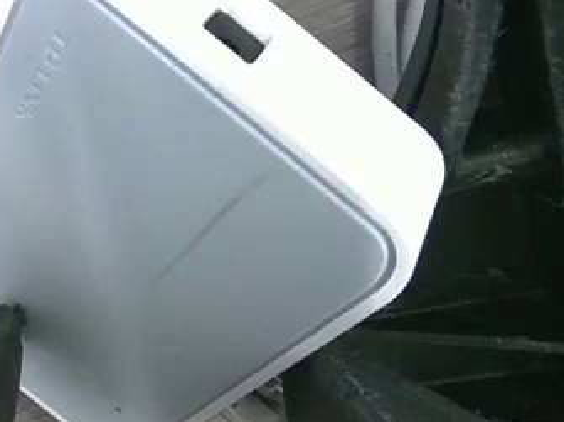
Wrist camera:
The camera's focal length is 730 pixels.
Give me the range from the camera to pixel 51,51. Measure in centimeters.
About 9.5 cm.
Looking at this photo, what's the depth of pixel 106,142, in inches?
Its depth is about 4.0 in.
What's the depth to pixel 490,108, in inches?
4.5 in.
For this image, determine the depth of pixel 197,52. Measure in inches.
About 3.6 in from the camera.
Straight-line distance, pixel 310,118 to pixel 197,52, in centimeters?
That's roughly 1.7 cm.
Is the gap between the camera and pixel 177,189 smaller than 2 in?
Nope.
